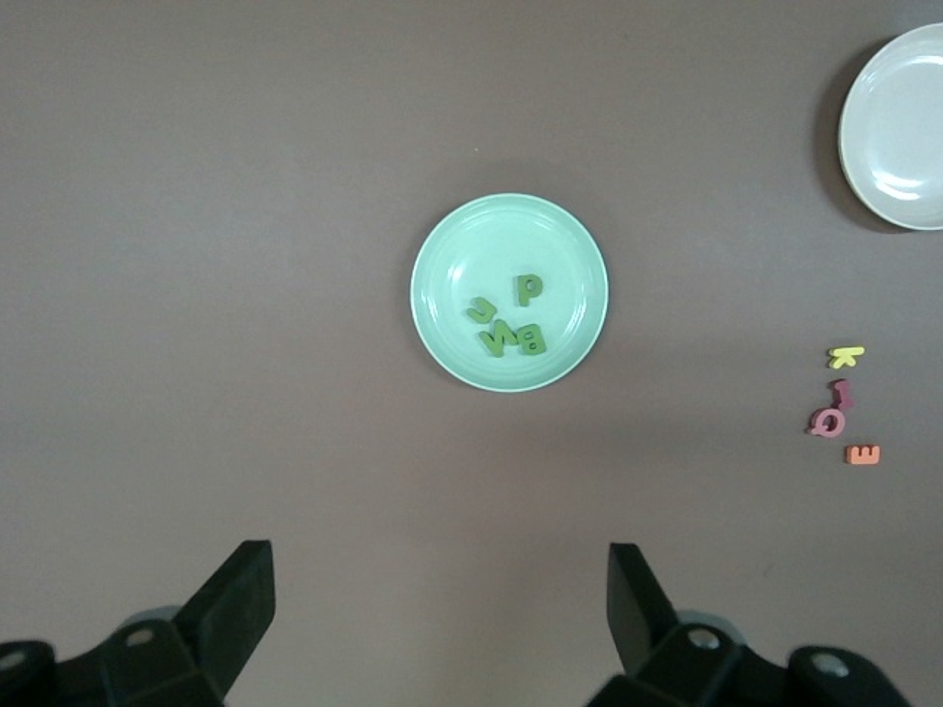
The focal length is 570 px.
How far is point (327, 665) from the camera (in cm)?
65.4
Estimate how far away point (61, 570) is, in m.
0.629
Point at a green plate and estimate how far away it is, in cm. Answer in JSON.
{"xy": [509, 290], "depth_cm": 59.8}
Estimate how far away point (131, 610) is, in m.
0.638
